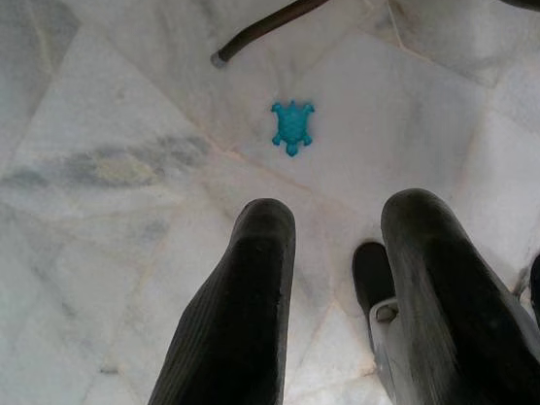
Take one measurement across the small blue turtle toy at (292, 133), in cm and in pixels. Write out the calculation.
True size ≈ 9.0 cm
Edges: (292, 101), (292, 155)
Apparent size = 155 - 101 = 54 px
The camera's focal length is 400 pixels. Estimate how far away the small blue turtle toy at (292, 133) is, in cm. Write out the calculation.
Distance = focal length * true size / apparent size = 400 * 9.0 / 54 = 66.7 cm
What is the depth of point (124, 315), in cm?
67.9
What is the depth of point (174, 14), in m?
0.700
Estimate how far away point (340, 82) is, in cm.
67.3
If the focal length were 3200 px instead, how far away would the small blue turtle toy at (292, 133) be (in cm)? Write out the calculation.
Distance = focal length * true size / apparent size = 3200 * 9.0 / 54 = 533.3 cm
